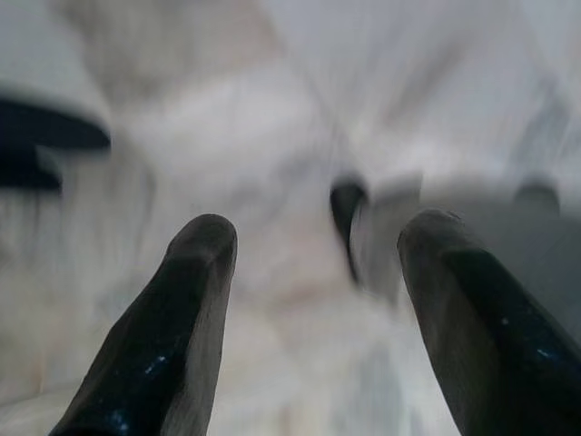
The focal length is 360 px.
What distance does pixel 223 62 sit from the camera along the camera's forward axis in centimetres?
60.2

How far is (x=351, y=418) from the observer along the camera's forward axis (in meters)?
0.639

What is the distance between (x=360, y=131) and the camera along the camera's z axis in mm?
587

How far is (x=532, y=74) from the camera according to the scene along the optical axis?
0.566m

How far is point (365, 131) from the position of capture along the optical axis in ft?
1.924

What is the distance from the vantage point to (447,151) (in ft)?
1.911

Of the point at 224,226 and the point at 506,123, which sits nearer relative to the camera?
the point at 224,226

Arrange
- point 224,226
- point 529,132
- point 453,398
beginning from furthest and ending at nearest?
point 529,132, point 224,226, point 453,398

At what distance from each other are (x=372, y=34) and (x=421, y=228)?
22.56 inches

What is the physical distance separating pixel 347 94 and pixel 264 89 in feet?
0.443

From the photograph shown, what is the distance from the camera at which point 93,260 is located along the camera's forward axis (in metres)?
0.664

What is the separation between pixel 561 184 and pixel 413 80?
0.287 m

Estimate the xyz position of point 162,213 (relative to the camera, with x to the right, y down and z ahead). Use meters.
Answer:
(-0.227, -0.014, 0.639)

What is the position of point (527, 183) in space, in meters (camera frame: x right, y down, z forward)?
(0.376, -0.059, 0.578)

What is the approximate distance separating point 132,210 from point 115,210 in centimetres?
3.3

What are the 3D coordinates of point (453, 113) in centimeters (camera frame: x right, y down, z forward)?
(25.7, -17.0, 57.8)

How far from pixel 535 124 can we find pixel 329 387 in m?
0.546

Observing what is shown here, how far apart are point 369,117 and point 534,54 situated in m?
0.270

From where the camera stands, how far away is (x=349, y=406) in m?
0.636

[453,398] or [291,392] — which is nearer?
[453,398]

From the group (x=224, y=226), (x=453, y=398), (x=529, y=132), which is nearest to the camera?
(x=453, y=398)

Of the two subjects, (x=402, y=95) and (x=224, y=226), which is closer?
(x=224, y=226)

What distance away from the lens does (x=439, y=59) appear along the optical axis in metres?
0.572
